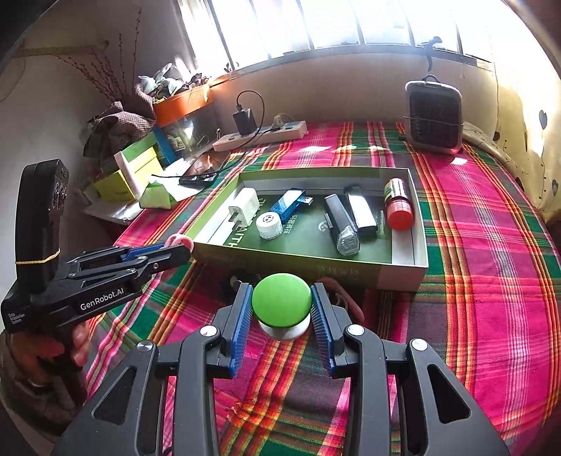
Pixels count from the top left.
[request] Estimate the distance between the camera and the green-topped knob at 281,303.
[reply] 111 millimeters
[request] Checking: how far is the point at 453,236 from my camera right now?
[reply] 174 millimeters
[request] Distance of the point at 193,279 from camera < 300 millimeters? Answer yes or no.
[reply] Yes
